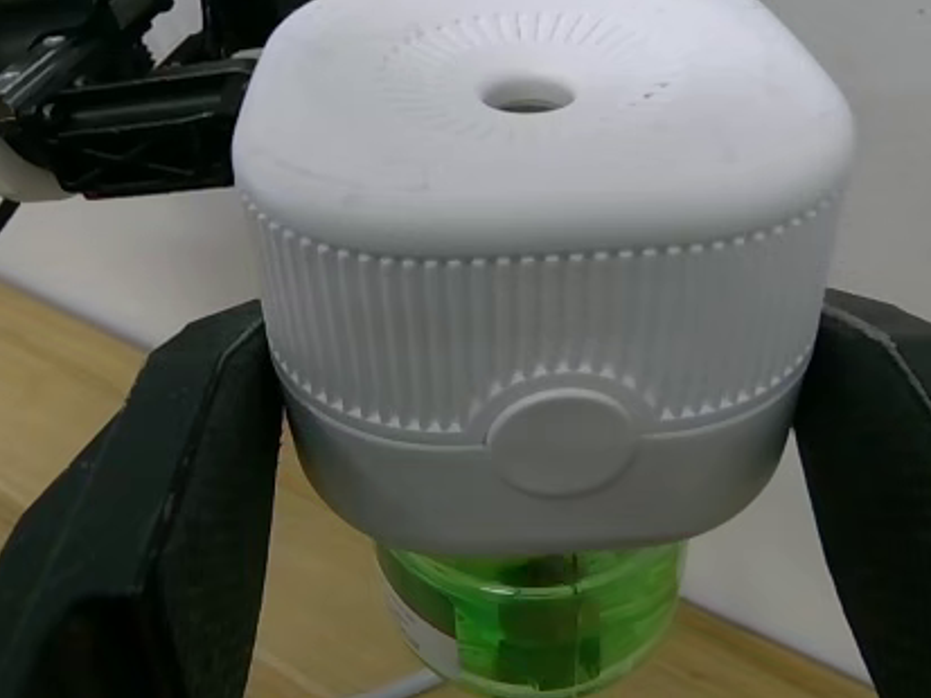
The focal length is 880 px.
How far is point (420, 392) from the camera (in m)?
0.074
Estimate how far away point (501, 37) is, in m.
0.092
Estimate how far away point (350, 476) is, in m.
0.082
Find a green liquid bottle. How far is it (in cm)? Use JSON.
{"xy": [548, 629], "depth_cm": 9.5}
